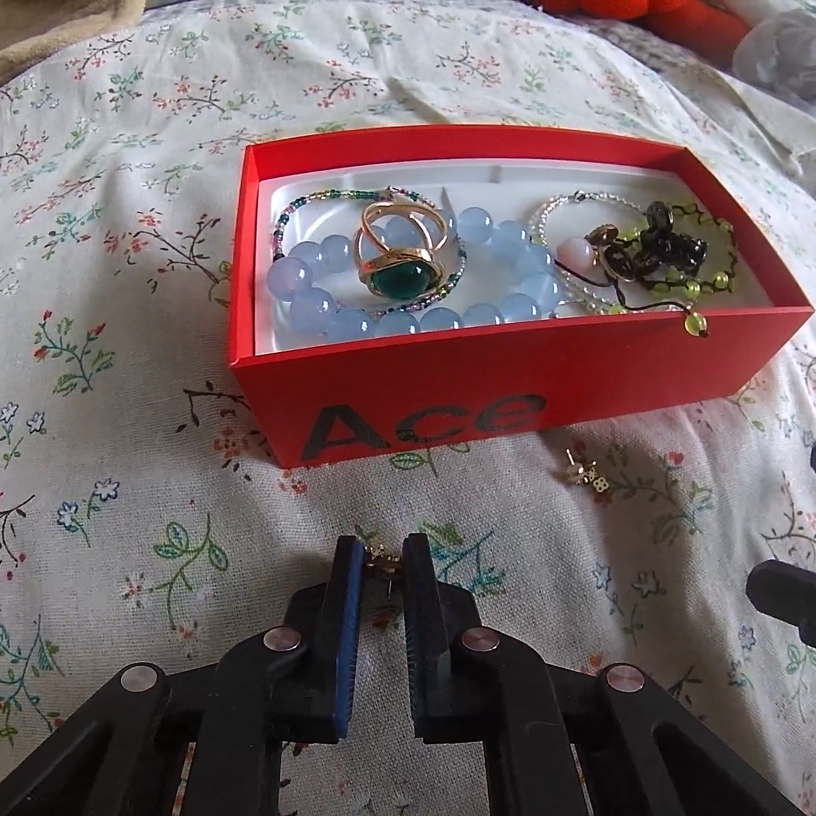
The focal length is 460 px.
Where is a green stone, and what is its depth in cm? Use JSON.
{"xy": [408, 279], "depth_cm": 11.7}
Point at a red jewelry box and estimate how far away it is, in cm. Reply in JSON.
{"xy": [384, 395], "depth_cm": 11.0}
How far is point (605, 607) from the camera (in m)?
0.120
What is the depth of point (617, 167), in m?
0.149
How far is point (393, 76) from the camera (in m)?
0.289
